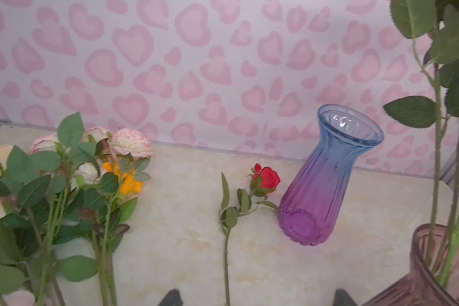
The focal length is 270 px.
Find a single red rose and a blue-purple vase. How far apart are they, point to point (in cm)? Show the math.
Single red rose: pixel (266, 178), depth: about 53.3 cm
Blue-purple vase: pixel (326, 182), depth: about 42.0 cm
Offset across the image: about 8.9 cm
Depth offset = 53.3 - 42.0 = 11.3 cm
Distance = sqrt(offset across the image^2 + depth offset^2) = sqrt(8.9^2 + 11.3^2) = 14.4 cm
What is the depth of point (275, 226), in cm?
50.3
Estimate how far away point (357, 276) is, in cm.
46.1
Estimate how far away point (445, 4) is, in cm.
23.8
